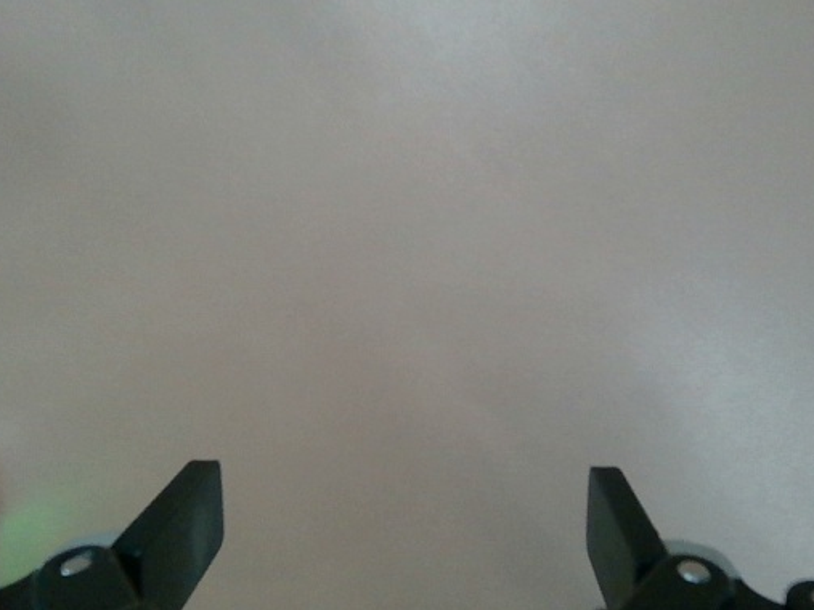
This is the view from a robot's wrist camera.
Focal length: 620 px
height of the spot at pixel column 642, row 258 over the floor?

around 0 inches

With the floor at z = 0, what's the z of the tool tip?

around 13 inches

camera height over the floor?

around 19 inches

